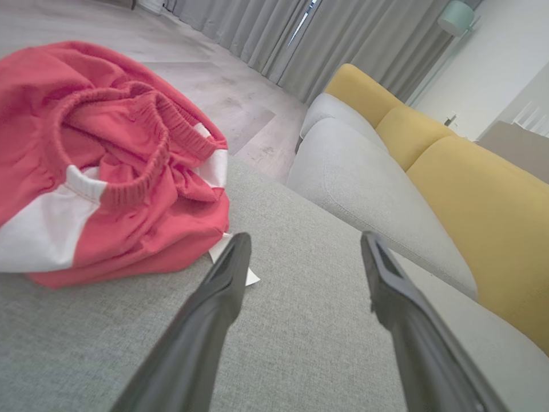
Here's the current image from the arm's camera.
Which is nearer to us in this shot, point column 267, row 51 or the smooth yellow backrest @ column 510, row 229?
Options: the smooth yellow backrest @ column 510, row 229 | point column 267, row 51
the smooth yellow backrest @ column 510, row 229

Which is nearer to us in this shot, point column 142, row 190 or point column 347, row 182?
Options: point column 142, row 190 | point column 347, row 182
point column 142, row 190

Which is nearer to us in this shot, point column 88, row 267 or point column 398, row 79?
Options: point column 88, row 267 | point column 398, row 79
point column 88, row 267

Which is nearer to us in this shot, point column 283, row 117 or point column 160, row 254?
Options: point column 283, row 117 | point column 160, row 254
point column 160, row 254

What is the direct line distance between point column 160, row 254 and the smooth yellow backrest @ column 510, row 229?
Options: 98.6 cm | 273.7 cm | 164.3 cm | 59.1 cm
98.6 cm

